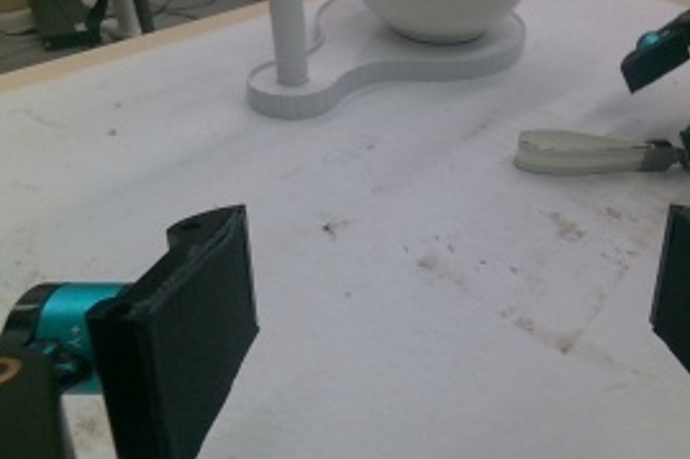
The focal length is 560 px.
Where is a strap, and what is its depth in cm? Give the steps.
Position in the image: (578, 152)
Opposite edges: (517, 149), (675, 163)
Span in the image = sqrt((675 - 517)^2 + (163 - 149)^2) = 159 px
Actual span: about 9.4 cm
Distance = focal length * actual span / span in the image = 560 * 9.4 / 159 = 33.1 cm
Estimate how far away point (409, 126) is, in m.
0.344
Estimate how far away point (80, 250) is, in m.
0.248
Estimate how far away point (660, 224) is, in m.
0.283
